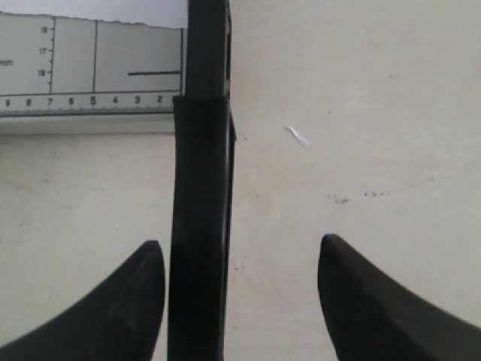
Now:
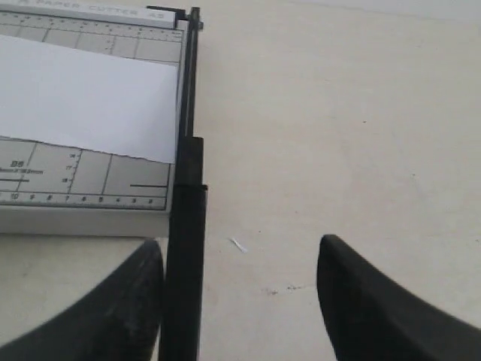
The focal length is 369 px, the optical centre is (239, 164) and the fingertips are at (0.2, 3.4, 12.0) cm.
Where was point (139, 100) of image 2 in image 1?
out of view
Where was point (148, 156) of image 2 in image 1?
[148, 21]
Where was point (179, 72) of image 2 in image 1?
out of view
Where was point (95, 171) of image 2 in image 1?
[79, 53]
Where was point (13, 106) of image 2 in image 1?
out of view
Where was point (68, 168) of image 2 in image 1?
[42, 53]
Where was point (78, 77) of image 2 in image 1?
out of view
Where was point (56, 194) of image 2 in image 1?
[35, 96]
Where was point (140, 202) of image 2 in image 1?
[146, 102]
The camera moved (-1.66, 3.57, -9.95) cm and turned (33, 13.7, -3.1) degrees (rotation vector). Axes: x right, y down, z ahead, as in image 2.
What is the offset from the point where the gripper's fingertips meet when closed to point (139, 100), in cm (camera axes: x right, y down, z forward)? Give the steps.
In image 1: out of view, so can't triangulate
Depth ≈ 30.2 cm
Right of the camera = (x - centre x) · depth / focal length = (139 - 239) · 30.2 / 369 = -8.2 cm
Down from the camera = (y - centre y) · depth / focal length = (100 - 164) · 30.2 / 369 = -5.2 cm
From the fingertips = (right, down, depth) - fingertips = (-8.2, -5.2, 30.2) - (0.2, 3.4, 12.0) = (-8.4, -8.6, 18.2) cm
Between the fingers? no
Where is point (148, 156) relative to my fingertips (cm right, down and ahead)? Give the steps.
In image 1: (148, 21)
Lens distortion: small
Without the rotation = (148, 21) rotated by (-33, -13.7, 3.1) degrees = (55, 232)
Disparity in x = 55 - 148 = -93 px
Pixels from centre = 55 - 239 = -184 px
Depth = (focal length · move right - pixels from centre · move ahead) / disparity = (369 · (-1.66) - (-184) · (-9.95)) / (-93) = (-612.54 - 1830.8) / (-93) = -2443.34 / (-93) = 26.3 cm
Right of the camera = (x - centre x) · depth / focal length = (148 - 239) · 26.3 / 369 = -6.5 cm
Down from the camera = (y - centre y) · depth / focal length = (156 - 164) · 26.3 / 369 = -0.6 cm
From the fingertips = (right, down, depth) - fingertips = (-6.5, -0.6, 26.3) - (0.2, 3.4, 12.0) = (-6.7, -4.0, 14.3) cm
Between the fingers? no
